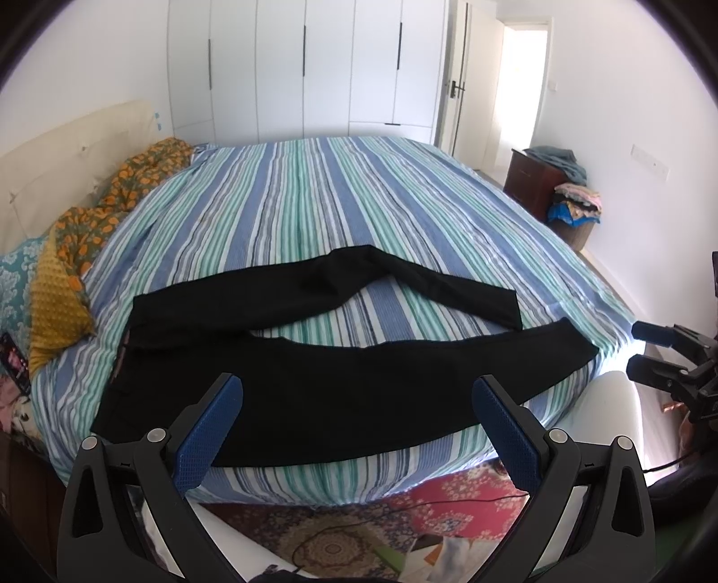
Operator: Where in the image do you see the striped bed, and how far from the camera (in meters)?
Robot: (323, 202), 0.84 metres
Operator: Does the black pants seen at (341, 386) appear deeper in the image than the surface at (469, 319)? Answer yes or no.
Robot: No.
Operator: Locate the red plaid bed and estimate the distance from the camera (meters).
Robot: I can't see the red plaid bed here.
